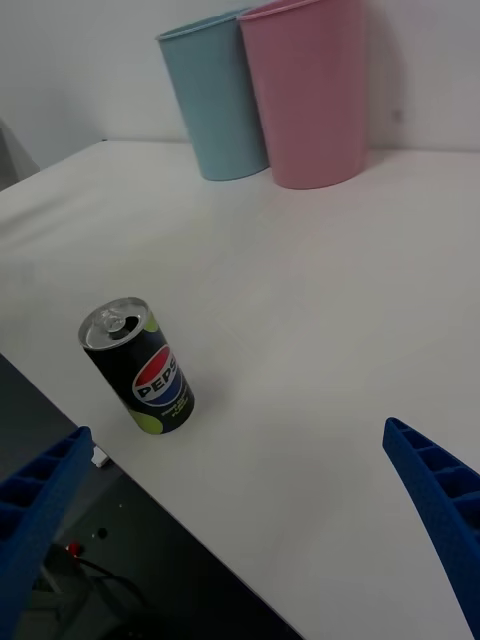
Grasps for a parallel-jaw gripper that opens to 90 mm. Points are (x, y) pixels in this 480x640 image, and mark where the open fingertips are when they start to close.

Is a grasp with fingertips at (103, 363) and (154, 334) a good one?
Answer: No

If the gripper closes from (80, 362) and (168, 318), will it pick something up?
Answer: Yes

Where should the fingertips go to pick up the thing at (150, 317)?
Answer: [[84, 378], [175, 327]]

